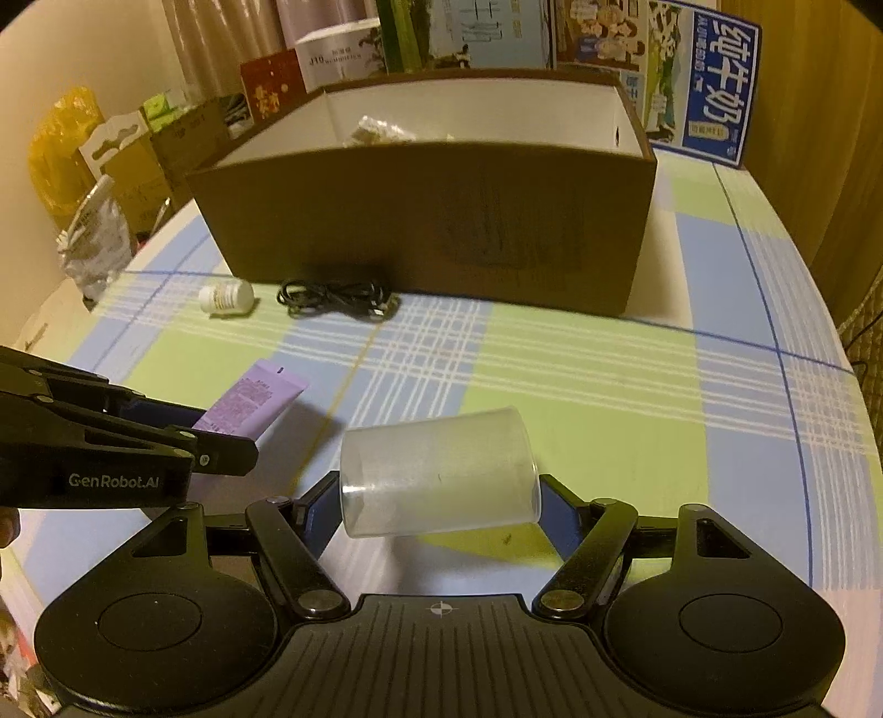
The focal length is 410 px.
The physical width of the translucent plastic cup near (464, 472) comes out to 1.5 in.
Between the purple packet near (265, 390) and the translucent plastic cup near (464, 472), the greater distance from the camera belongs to the purple packet.
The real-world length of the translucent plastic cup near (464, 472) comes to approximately 2.5 in.
